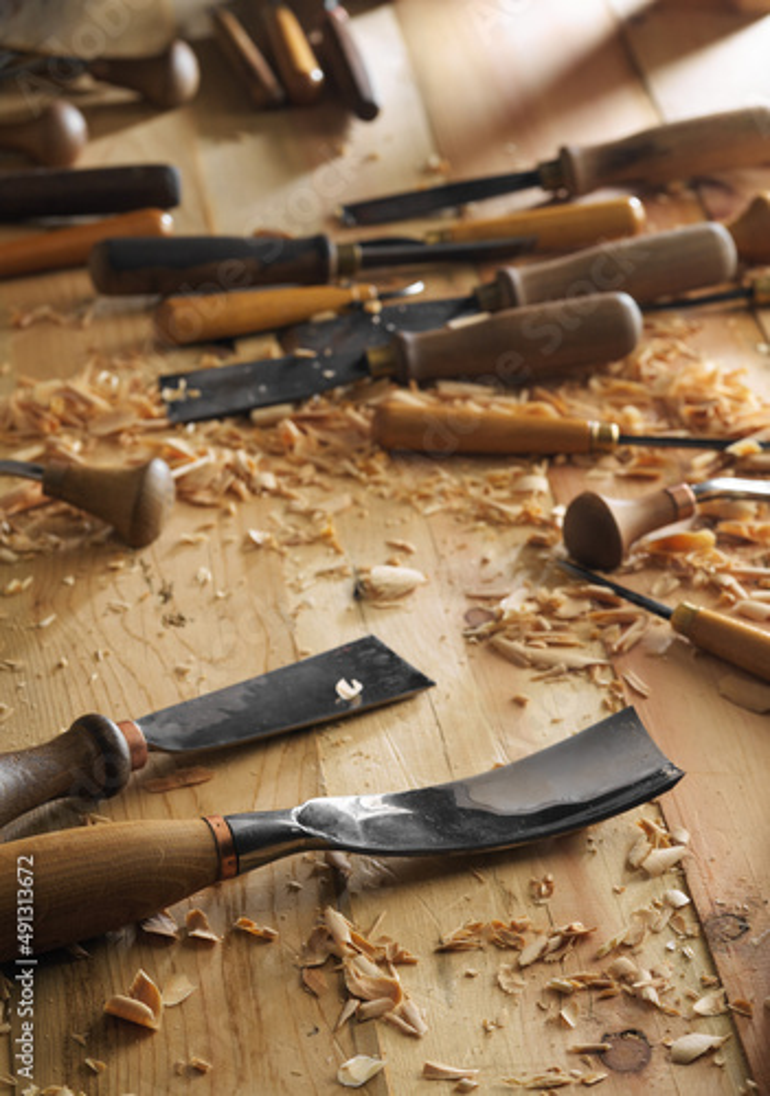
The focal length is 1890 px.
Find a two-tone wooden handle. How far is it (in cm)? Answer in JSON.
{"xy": [624, 268], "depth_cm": 95.1}
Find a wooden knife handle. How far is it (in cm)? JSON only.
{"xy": [523, 343], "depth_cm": 91.4}
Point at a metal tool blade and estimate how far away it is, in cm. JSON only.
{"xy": [481, 801], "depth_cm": 72.6}
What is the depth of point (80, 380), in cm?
93.5
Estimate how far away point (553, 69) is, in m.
1.139
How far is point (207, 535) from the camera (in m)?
0.861
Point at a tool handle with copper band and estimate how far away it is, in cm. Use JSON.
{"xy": [619, 522], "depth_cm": 81.8}
